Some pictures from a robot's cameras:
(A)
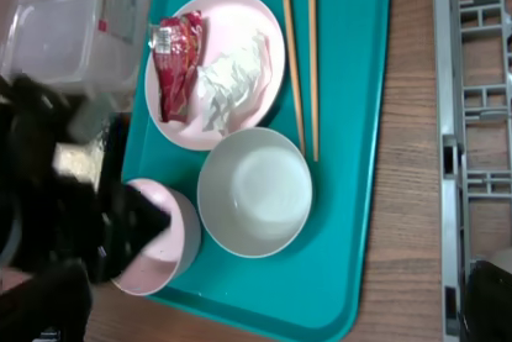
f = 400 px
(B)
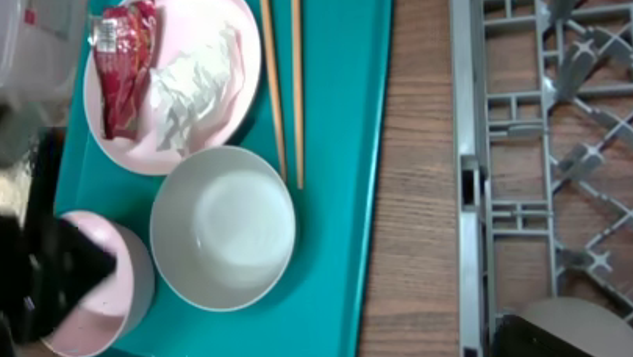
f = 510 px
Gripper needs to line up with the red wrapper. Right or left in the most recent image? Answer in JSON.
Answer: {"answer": "left"}
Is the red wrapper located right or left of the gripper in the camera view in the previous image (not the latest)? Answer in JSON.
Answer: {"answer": "left"}
